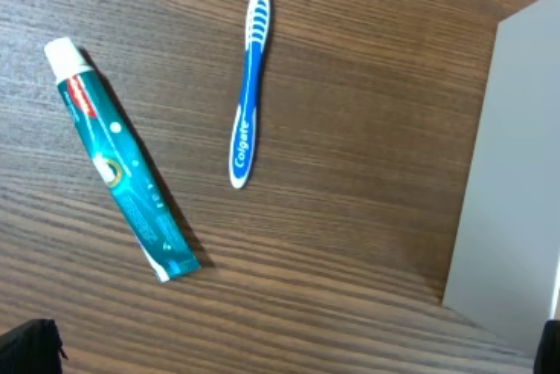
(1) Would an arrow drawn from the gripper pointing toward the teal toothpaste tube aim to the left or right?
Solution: left
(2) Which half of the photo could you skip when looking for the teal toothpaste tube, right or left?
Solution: right
